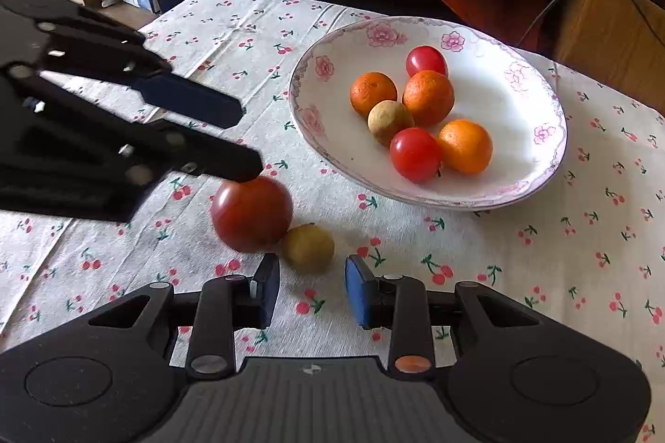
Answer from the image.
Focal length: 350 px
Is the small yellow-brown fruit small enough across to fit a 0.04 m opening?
yes

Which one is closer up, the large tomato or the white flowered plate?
large tomato

